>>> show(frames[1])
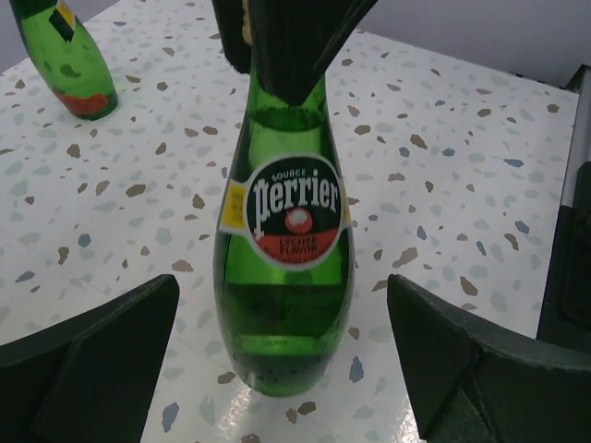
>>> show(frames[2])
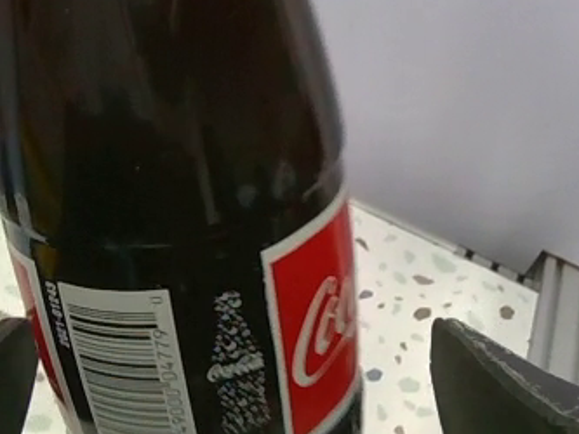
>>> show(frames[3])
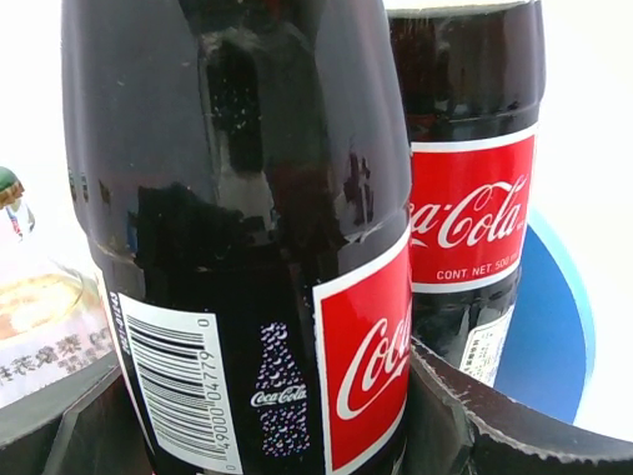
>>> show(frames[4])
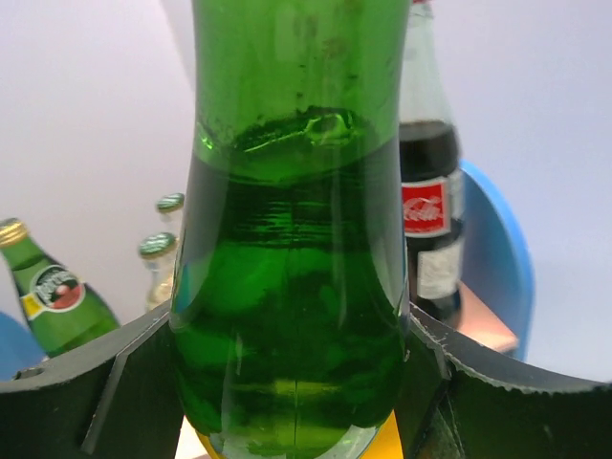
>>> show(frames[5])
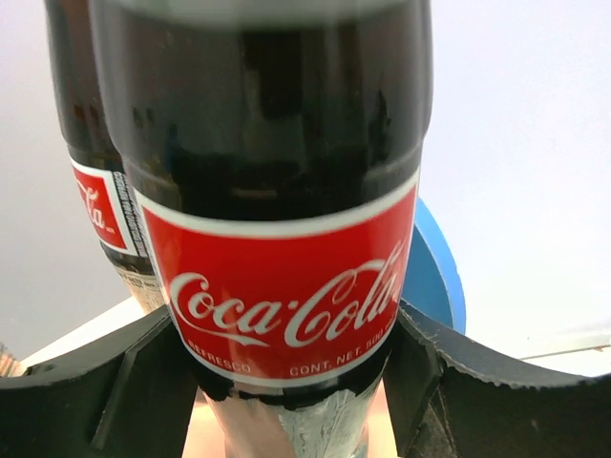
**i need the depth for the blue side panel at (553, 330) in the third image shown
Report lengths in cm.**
21.8 centimetres

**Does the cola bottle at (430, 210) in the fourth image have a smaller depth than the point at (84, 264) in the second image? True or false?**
false

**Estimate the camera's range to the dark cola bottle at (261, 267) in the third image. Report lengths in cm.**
6.9 centimetres

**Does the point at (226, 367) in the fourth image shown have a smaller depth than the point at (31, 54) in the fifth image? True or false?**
true

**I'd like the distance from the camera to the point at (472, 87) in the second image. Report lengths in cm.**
65.6 centimetres

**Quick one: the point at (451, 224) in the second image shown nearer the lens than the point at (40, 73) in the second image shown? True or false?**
false

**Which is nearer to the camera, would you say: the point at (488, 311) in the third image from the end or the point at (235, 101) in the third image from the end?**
the point at (235, 101) in the third image from the end

